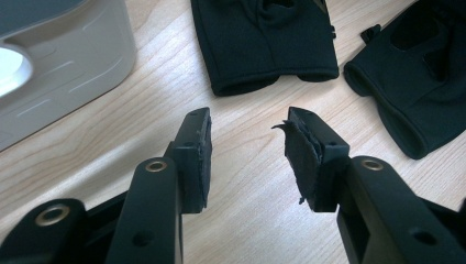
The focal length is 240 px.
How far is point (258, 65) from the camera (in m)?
0.151
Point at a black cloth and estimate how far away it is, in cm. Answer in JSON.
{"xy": [407, 69], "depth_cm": 17.4}
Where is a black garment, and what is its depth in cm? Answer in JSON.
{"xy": [266, 37], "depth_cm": 15.8}
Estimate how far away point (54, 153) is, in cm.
13.4
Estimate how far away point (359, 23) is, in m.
0.194
